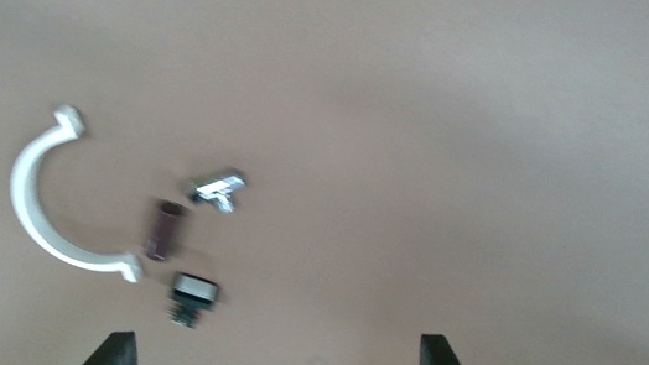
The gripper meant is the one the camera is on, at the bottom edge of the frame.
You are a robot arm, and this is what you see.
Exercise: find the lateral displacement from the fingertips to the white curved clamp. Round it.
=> Left: 0.23 m.
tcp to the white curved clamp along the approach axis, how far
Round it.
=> 0.32 m.
